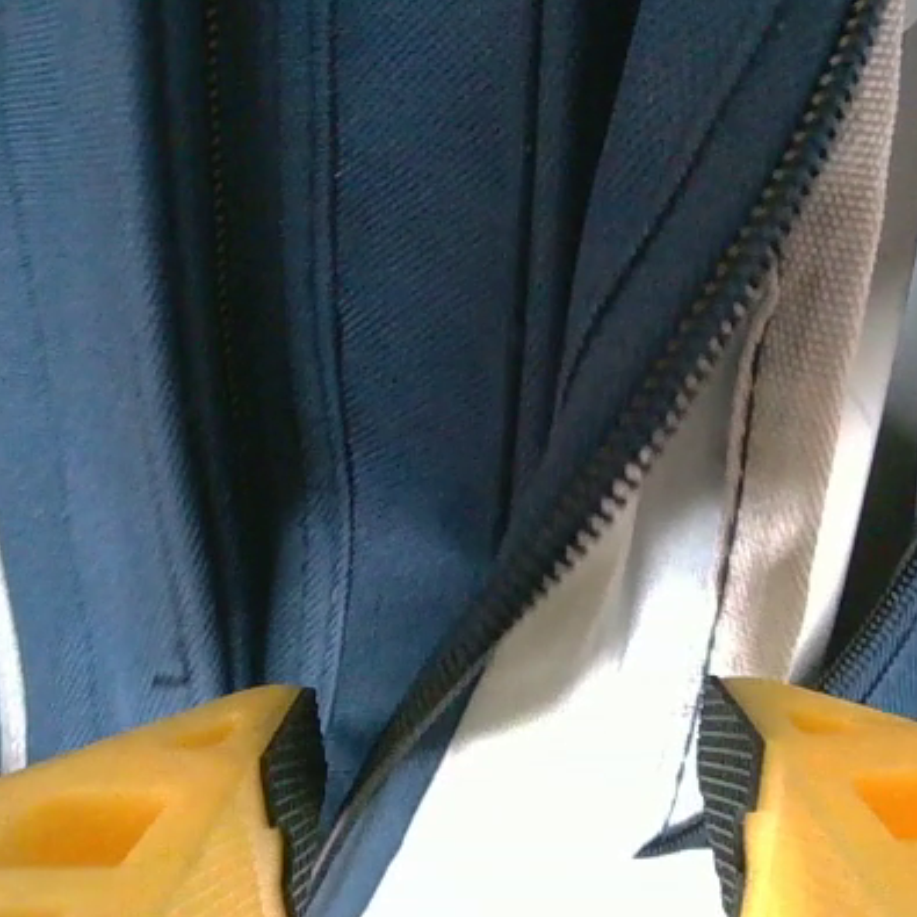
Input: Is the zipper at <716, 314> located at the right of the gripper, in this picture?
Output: yep
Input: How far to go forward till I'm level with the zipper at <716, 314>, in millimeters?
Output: 7
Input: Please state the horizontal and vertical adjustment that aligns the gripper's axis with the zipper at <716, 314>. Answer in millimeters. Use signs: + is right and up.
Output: 18, 42
